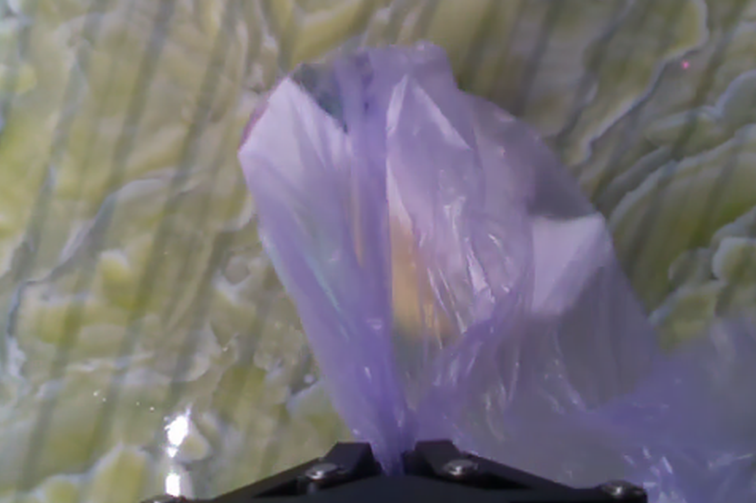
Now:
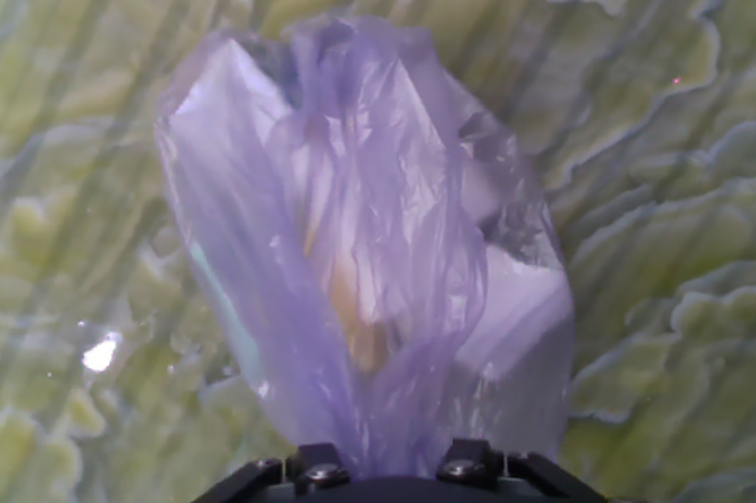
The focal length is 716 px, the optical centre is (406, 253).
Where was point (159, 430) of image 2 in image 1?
[255, 445]
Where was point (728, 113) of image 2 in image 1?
[726, 66]
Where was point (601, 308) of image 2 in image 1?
[642, 268]
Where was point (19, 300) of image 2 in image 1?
[116, 343]
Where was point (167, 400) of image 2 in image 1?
[260, 414]
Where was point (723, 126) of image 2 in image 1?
[724, 78]
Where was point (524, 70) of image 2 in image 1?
[530, 61]
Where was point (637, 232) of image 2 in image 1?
[663, 191]
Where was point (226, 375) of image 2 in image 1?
[308, 383]
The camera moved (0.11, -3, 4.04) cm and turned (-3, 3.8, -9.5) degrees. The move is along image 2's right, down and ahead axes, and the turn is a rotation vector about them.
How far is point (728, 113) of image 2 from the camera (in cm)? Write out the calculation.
Match in image 1: (726, 66)
Lens distortion: small
Corrected for the turn = (726, 66) rotated by (3, -3.8, 9.5) degrees = (703, 82)
Disparity in y = 82 − 113 = -31 px
Pixels from centre = 82 − 253 = -171 px
Depth = (focal length × move down − pixels from centre × move ahead) ÷ disparity = (716 × (-3) − (-171) × 4.04) ÷ (-31) = (-2148 − (-690.84)) ÷ (-31) = -1457.16 ÷ (-31) = 47.0 cm
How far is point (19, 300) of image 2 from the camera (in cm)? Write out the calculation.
Match in image 1: (116, 343)
Lens distortion: small
Corrected for the turn = (116, 343) rotated by (3, -3.8, 9.5) degrees = (52, 253)
Disparity in y = 253 − 300 = -47 px
Pixels from centre = 253 − 253 = 0 px
Depth = (focal length × move down − pixels from centre × move ahead) ÷ disparity = (716 × (-3) − 0 × 4.04) ÷ (-47) = (-2148 − 0) ÷ (-47) = -2148 ÷ (-47) = 45.7 cm
